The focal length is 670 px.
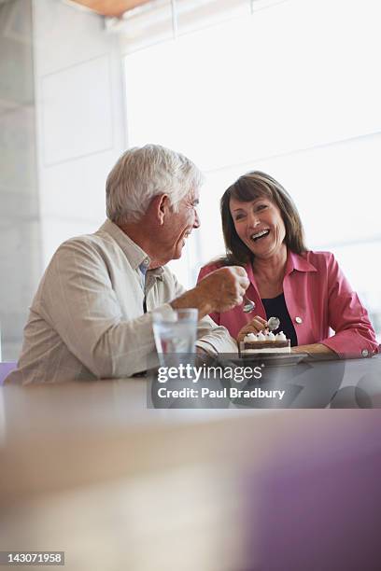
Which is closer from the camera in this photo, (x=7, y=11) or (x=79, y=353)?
(x=79, y=353)

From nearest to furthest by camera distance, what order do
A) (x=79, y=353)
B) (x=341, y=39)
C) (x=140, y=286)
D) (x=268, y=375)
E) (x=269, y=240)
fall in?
(x=268, y=375), (x=79, y=353), (x=140, y=286), (x=269, y=240), (x=341, y=39)

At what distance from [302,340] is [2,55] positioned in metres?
3.78

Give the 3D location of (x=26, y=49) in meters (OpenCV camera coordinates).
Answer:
(-1.18, -1.70, 4.86)

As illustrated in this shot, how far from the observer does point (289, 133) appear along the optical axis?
415 centimetres

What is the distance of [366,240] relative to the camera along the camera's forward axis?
390 centimetres

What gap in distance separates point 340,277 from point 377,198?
1844 millimetres

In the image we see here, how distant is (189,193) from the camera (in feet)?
5.46

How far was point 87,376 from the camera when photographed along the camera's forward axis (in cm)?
131

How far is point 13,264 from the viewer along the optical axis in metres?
4.75

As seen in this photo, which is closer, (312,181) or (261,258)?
(261,258)

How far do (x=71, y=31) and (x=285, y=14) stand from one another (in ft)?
5.36

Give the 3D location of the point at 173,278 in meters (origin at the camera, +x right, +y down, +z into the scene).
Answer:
(-0.05, -0.02, 1.78)

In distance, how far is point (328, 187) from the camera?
3.97m

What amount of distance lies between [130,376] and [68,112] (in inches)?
159

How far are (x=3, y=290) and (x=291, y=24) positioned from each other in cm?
263

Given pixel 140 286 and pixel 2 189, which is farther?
pixel 2 189

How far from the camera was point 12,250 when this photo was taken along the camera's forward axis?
15.6 ft

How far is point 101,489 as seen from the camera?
1.28ft

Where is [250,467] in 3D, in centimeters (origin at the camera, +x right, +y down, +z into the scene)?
(4, 12, 44)

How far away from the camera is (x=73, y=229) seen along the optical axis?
4.82 meters

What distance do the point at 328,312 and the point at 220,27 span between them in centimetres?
294

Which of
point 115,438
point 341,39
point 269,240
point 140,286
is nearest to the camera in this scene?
point 115,438
